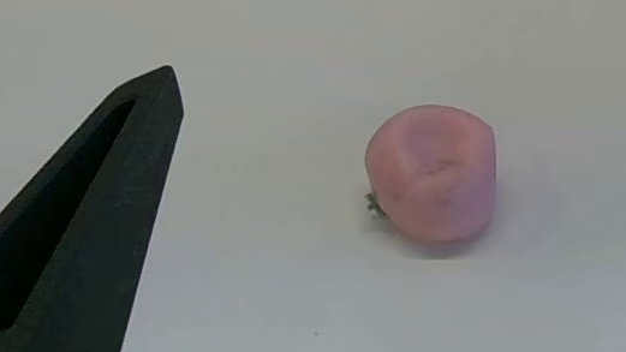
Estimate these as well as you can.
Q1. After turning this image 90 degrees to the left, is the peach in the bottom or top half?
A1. Top

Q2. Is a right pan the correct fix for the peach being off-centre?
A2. Yes

